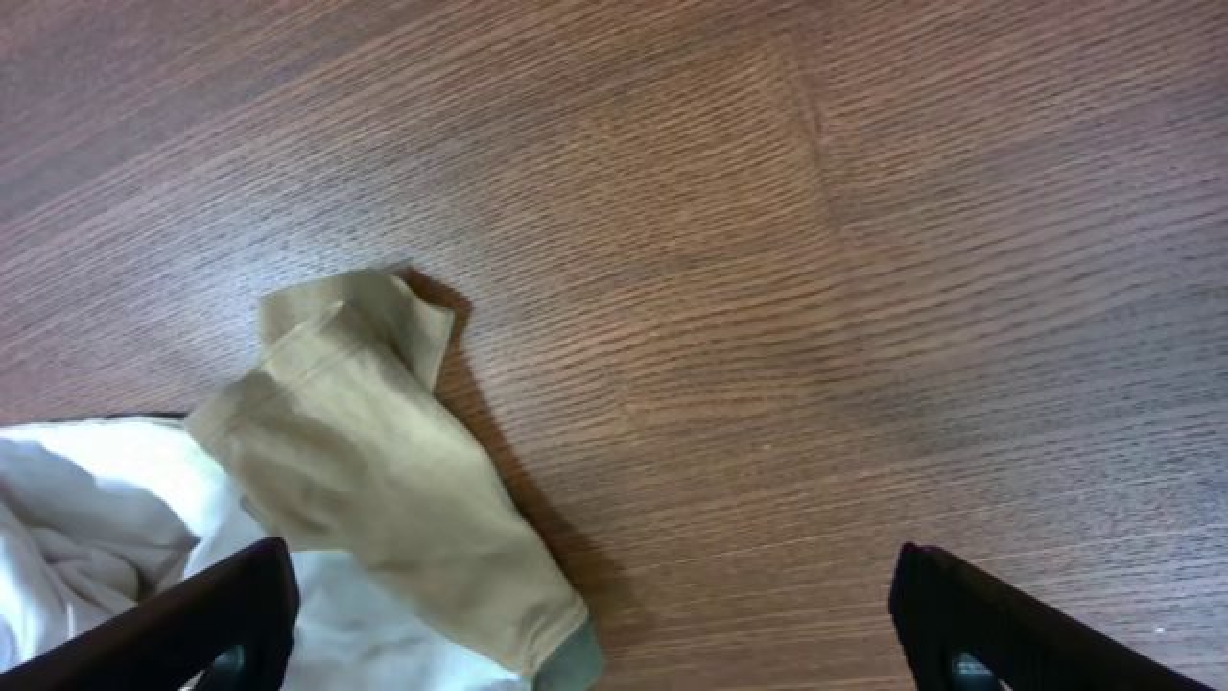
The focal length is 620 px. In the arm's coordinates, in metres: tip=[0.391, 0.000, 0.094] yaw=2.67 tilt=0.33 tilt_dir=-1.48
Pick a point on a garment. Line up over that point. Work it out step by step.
Garment: pixel (359, 469)
Where the gripper would land: (669, 408)
Gap right in the image ≈ -0.102 m
Gap up in the image ≈ -0.024 m
Image right, in the arm's axes = (cos(yaw), sin(yaw)) = (cos(2.67), sin(2.67)) = (-0.891, 0.454)
Image up, in the arm's axes = (-sin(yaw), cos(yaw)) = (-0.454, -0.891)
Move = gap right × image right + gap up × image up = -0.102 × (-0.891, 0.454) + (-0.024) × (-0.454, -0.891) = (0.102, -0.025) m
Goal = tip + move = (0.391, 0.000) + (0.102, -0.025) = (0.493, -0.025) m
Length of the move = √(0.102² + (-0.025)²) = 0.105 m
Lined up to begin with (within 0.02 m)? 0.105 ≥ 0.02, so no
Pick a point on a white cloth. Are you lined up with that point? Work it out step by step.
White cloth: pixel (121, 511)
Where the gripper would land: (669, 408)
Gap right in the image ≈ -0.220 m
Gap up in the image ≈ -0.056 m
Image right, in the arm's axes = (cos(yaw), sin(yaw)) = (cos(2.67), sin(2.67)) = (-0.891, 0.454)
Image up, in the arm's axes = (-sin(yaw), cos(yaw)) = (-0.454, -0.891)
Move = gap right × image right + gap up × image up = -0.220 × (-0.891, 0.454) + (-0.056) × (-0.454, -0.891) = (0.221, -0.050) m
Goal = tip + move = (0.391, 0.000) + (0.221, -0.050) = (0.612, -0.050) m
Length of the move = √(0.221² + (-0.050)²) = 0.227 m
Lined up (within 0.02 m)? 0.227 ≥ 0.02, so no
